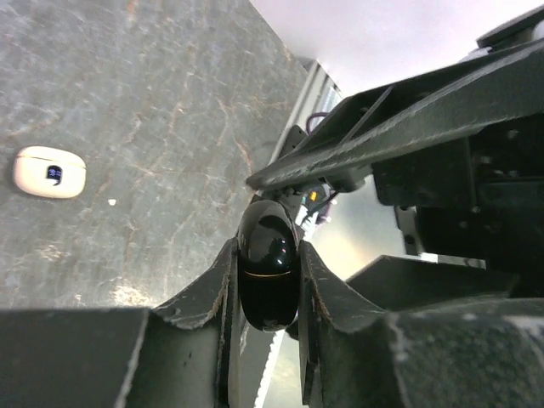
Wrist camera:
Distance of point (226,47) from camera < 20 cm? no
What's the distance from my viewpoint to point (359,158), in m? about 0.118 m
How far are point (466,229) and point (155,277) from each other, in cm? about 30.7 cm
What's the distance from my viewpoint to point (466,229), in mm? about 155 mm
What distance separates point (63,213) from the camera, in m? about 0.312 m
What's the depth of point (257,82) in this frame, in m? about 0.560 m
